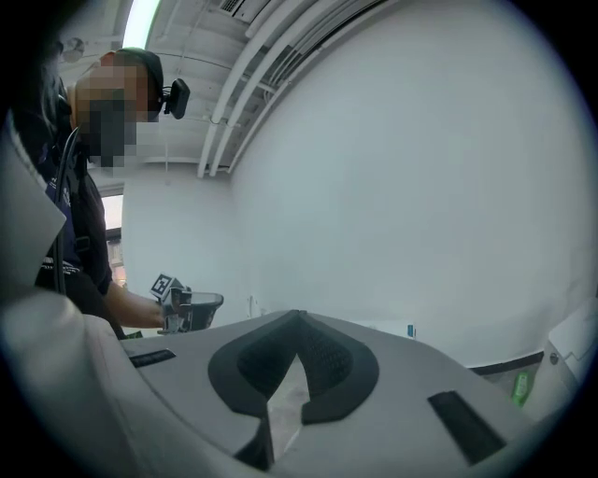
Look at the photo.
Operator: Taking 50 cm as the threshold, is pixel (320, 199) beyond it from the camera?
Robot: Yes
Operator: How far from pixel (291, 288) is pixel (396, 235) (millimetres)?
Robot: Around 1049 mm
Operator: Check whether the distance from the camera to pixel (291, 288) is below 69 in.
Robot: Yes
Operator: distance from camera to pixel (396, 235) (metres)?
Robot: Around 0.703 m
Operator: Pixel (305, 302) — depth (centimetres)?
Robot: Around 123.7 cm
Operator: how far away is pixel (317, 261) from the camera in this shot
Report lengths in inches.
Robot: Around 43.8 in
